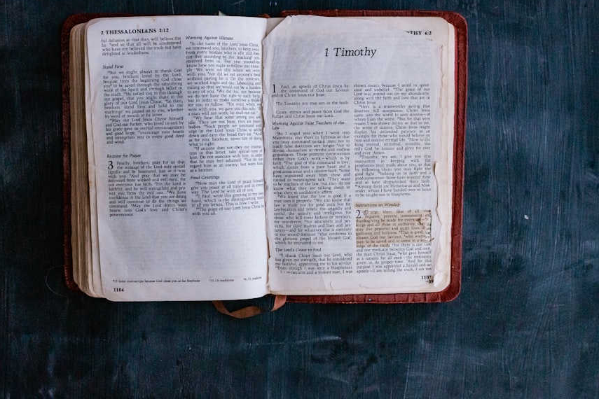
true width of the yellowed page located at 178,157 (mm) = 126
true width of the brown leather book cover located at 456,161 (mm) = 304
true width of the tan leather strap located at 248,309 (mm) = 9
